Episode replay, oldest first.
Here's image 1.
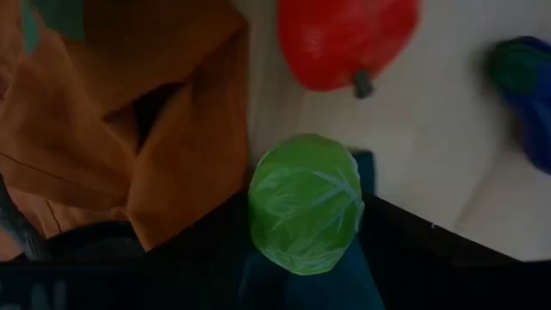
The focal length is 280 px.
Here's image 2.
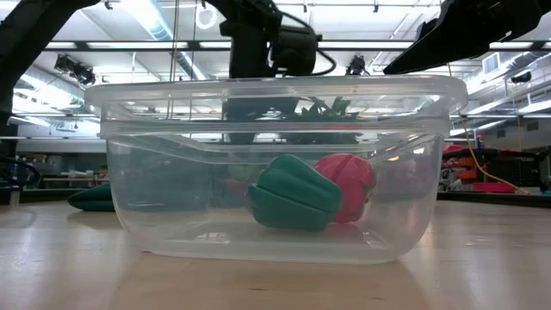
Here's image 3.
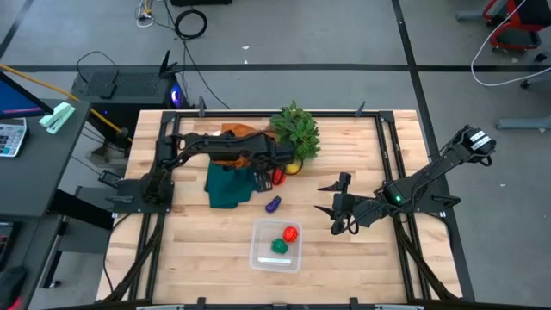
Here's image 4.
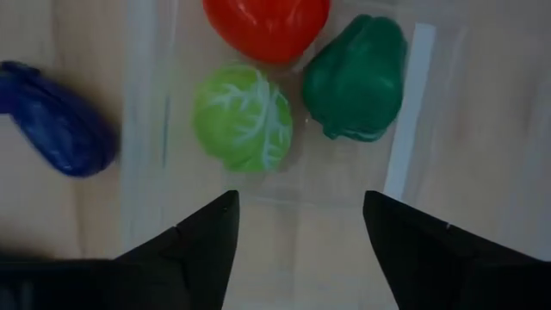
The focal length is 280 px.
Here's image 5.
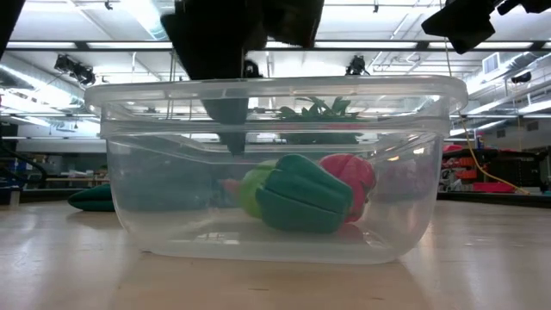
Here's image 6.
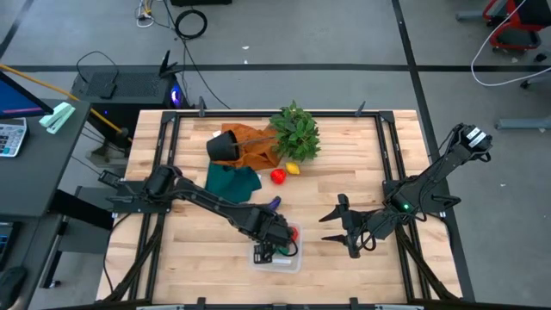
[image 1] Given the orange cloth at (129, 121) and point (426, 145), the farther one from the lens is point (426, 145).
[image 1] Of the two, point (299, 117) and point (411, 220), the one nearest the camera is point (411, 220).
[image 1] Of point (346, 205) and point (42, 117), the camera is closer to point (346, 205).
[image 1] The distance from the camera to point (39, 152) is 15 cm.
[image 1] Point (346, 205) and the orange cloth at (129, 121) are 11 cm apart.
